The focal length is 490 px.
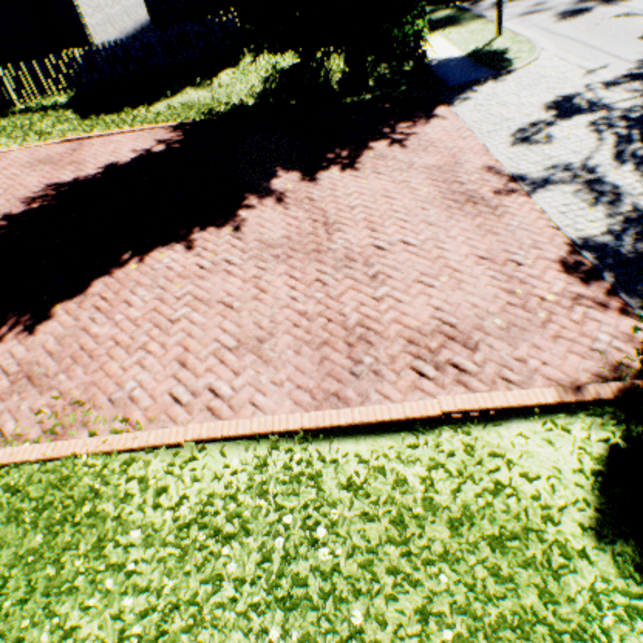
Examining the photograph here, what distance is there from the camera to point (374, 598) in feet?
12.7

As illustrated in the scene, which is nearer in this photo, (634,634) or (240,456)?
(634,634)

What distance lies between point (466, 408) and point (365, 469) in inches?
45.1

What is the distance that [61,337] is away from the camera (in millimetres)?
6254

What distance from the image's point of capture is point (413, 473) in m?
4.63

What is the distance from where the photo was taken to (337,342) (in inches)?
232

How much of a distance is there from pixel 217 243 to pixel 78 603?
16.7 ft

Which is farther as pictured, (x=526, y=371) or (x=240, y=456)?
(x=526, y=371)

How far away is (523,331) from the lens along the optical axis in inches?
229

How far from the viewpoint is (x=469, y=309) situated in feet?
20.2

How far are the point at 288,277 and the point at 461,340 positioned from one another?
2.49m

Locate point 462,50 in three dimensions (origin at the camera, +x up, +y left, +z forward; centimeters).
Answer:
(855, -443, 1478)

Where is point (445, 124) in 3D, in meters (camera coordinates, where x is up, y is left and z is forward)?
(4.49, -2.80, 10.83)

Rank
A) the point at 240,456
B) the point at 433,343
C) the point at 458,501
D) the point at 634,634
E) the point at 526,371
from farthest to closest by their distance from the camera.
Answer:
the point at 433,343 → the point at 526,371 → the point at 240,456 → the point at 458,501 → the point at 634,634

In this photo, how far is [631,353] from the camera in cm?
548

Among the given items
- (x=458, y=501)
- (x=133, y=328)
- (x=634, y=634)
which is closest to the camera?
(x=634, y=634)

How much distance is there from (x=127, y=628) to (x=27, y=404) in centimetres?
280

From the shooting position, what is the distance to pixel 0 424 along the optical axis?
17.3 ft

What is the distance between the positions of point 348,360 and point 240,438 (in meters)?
1.46

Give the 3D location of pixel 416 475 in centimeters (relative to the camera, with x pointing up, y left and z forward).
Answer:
(-132, -83, 463)

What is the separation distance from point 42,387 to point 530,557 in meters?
5.10

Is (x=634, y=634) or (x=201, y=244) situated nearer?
(x=634, y=634)

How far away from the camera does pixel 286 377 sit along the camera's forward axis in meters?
5.52
